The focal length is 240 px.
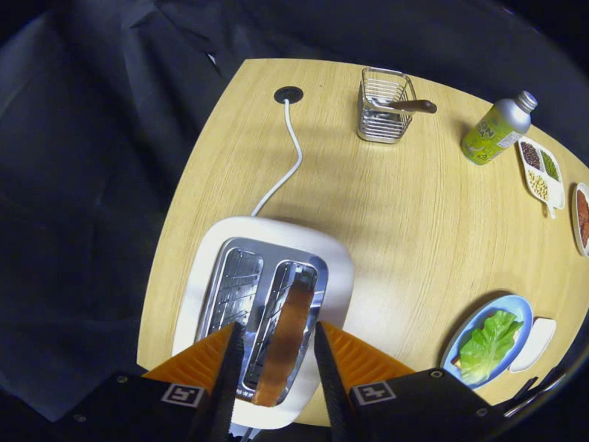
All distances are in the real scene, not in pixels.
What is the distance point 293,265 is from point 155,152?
724 mm

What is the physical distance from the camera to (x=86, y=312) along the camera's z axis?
0.416 metres

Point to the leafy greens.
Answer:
(488, 344)

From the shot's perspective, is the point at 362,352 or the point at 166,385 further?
the point at 362,352

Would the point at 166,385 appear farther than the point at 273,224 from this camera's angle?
No

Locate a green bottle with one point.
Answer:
(494, 132)

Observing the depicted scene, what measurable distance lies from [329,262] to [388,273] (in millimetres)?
192

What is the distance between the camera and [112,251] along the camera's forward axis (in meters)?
0.533

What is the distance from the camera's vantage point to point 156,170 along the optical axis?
69.8 centimetres

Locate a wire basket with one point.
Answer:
[380,109]

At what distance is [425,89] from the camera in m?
0.391

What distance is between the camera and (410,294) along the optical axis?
0.312m

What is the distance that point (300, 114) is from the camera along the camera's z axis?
1.340ft

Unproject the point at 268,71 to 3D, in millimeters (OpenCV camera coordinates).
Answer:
(-53, -395, 457)

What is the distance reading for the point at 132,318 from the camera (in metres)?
0.573

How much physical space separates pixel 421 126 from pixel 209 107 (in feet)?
2.373

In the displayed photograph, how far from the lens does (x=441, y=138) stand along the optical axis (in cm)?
35.8

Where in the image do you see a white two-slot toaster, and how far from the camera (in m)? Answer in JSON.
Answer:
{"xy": [331, 264], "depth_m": 0.176}

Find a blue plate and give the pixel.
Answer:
(523, 306)

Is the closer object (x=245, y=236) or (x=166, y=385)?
(x=166, y=385)

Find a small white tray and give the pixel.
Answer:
[535,344]

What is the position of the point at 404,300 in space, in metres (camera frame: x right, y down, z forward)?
(0.162, 0.131, 0.311)

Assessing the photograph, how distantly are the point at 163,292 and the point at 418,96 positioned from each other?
656 mm
